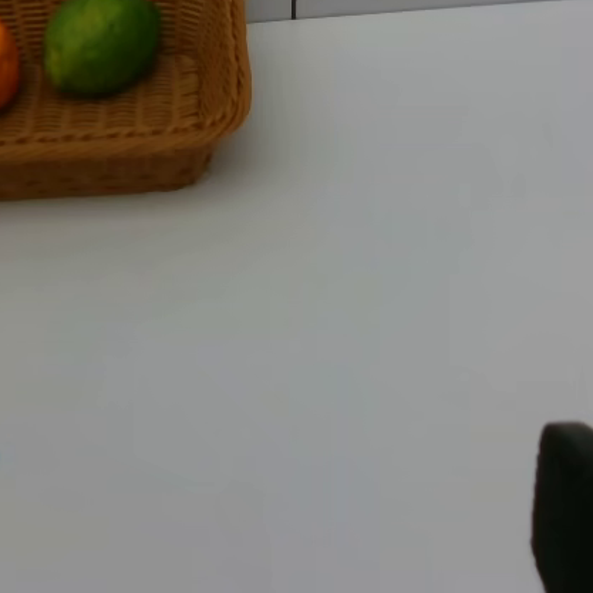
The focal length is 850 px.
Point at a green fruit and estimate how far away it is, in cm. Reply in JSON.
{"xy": [104, 30], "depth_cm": 57.9}
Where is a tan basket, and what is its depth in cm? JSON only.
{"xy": [145, 138], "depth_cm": 48.7}
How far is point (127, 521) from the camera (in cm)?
39.2
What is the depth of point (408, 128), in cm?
58.5
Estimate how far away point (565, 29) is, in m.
0.66
